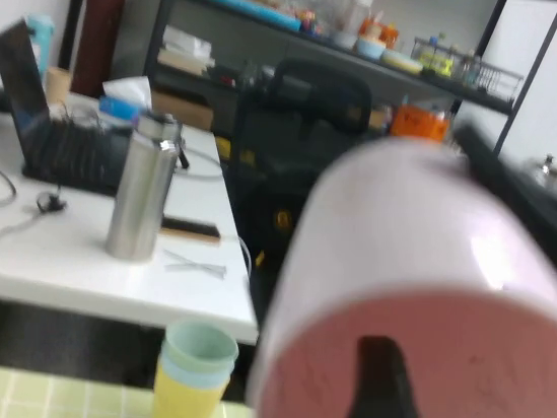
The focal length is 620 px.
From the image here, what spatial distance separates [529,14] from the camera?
67.55 inches

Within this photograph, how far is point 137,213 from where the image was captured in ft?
2.018

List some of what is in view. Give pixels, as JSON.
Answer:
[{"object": "cup", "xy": [416, 279]}]

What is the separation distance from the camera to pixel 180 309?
0.571 meters

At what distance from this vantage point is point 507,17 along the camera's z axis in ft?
5.625

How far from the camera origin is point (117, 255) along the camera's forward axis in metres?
0.626

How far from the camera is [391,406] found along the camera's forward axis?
8.5 centimetres

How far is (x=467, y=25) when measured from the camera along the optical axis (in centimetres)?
171.5
